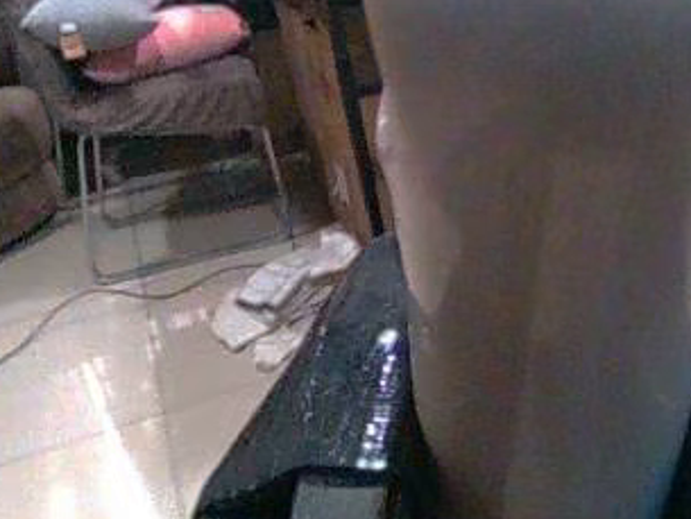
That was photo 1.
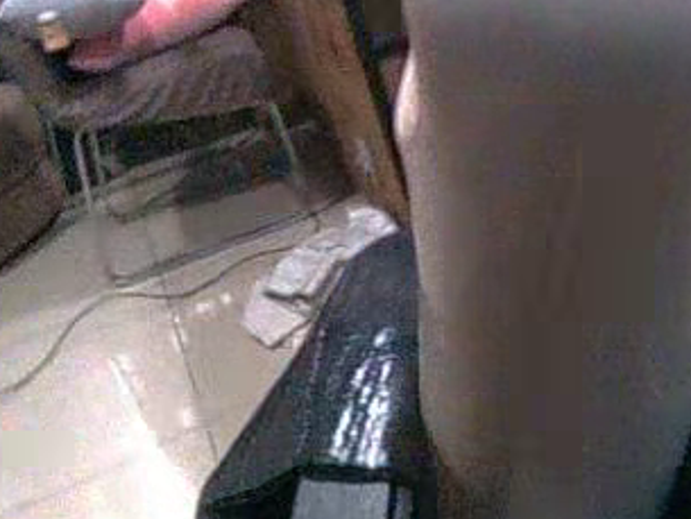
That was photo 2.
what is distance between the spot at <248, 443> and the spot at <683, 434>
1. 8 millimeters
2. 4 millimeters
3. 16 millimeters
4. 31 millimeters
4
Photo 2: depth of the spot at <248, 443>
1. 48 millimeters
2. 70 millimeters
2
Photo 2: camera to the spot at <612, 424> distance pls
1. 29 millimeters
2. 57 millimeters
2
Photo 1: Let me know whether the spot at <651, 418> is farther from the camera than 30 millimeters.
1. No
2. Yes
2
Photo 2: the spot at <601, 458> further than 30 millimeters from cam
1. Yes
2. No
1
